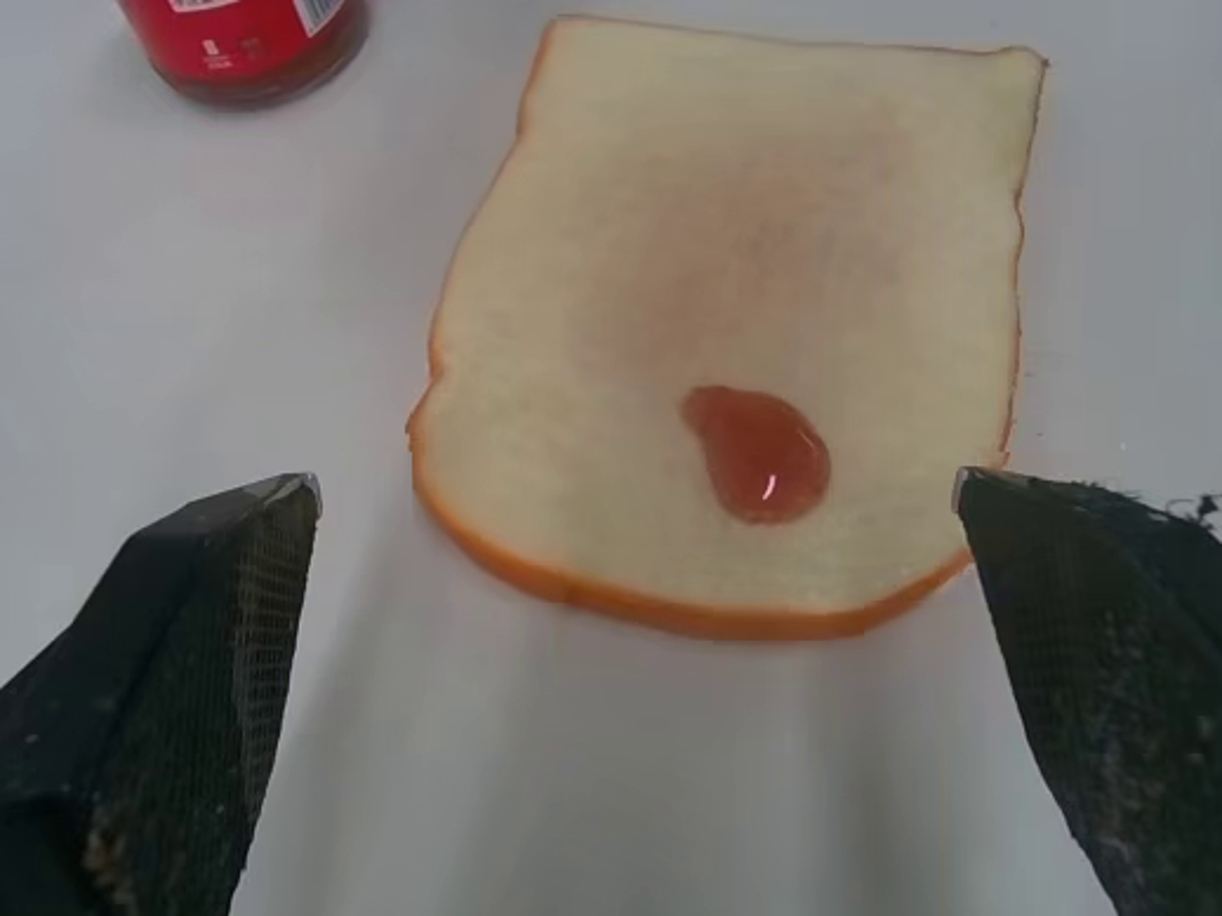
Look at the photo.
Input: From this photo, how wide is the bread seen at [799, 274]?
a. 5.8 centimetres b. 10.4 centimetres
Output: b
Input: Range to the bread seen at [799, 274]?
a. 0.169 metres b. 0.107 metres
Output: a
